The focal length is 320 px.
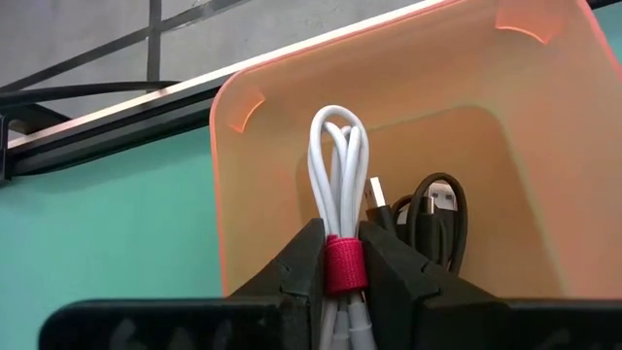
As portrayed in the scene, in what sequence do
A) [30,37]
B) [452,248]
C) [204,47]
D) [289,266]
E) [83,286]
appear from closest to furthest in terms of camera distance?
[289,266], [452,248], [83,286], [204,47], [30,37]

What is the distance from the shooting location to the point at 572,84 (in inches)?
4.28

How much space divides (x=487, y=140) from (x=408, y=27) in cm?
7.2

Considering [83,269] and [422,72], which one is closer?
[422,72]

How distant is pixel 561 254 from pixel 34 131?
0.36m

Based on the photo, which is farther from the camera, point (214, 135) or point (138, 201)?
point (138, 201)

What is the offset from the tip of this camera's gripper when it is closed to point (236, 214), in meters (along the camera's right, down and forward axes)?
(-0.040, -0.005, 0.011)

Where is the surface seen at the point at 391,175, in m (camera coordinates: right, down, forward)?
(0.041, -0.001, 0.166)

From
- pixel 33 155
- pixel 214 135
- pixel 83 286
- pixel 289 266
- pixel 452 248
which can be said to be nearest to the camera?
pixel 289 266

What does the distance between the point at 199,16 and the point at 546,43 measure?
164.5 cm

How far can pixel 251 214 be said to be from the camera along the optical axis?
5.22 inches

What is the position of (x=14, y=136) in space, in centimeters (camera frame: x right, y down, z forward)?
(-24.6, -3.4, 25.6)

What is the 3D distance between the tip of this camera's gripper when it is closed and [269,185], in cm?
6.2

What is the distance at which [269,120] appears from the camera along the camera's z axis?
0.15 meters

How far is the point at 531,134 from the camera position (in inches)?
5.89

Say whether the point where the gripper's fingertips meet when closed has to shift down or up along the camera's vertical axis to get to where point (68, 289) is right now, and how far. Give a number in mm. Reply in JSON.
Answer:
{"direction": "down", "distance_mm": 56}

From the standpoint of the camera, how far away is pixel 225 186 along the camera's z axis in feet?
0.39

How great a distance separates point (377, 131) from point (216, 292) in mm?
129

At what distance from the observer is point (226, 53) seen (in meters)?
1.36

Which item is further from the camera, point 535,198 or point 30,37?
point 30,37

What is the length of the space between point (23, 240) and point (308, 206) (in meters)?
0.22

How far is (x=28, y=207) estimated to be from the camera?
24.1 cm

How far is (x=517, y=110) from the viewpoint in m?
0.15

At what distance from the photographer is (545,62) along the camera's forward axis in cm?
11.6

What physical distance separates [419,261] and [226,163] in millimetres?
81

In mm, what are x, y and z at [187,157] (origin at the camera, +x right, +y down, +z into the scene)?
(-85, -13, 210)

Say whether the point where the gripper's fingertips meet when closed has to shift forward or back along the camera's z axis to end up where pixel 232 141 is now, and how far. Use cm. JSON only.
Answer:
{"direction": "forward", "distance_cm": 2.3}
